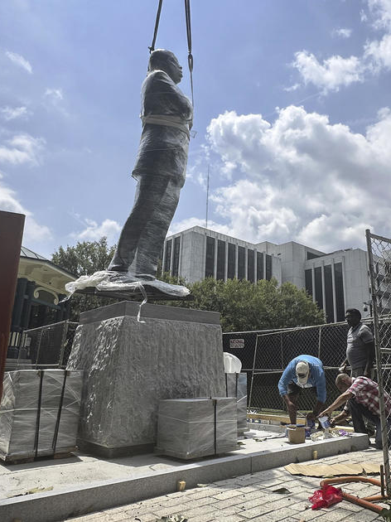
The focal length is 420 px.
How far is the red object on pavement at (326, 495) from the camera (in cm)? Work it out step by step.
Endpoints: (310, 506), (343, 493)
True span ≈ 28.8 cm
Apparent span = √((343 − 310)² + (506 − 493)²) = 35 px
Distance = focal length × true span ÷ apparent span = 420 × 28.8 ÷ 35 = 345.6 cm
